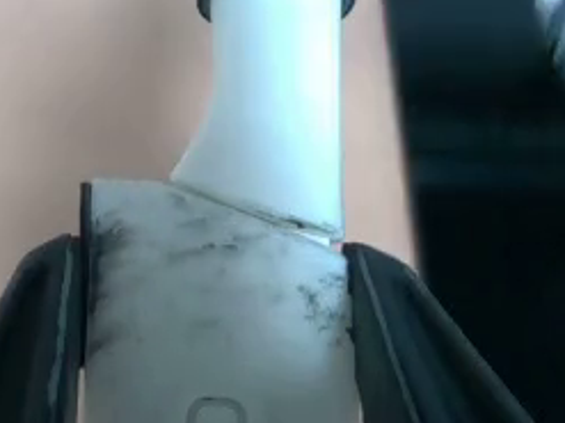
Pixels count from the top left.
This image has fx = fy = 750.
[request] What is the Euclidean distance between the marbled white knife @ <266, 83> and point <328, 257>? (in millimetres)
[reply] 39 millimetres
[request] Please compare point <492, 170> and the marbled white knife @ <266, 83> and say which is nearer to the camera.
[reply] The marbled white knife @ <266, 83>
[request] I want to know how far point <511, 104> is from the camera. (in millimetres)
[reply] 323 millimetres
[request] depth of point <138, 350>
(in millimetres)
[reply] 130 millimetres
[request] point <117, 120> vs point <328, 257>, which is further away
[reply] Point <117, 120>
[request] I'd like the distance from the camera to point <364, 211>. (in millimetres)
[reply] 297 millimetres
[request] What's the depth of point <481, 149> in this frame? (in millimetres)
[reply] 313 millimetres
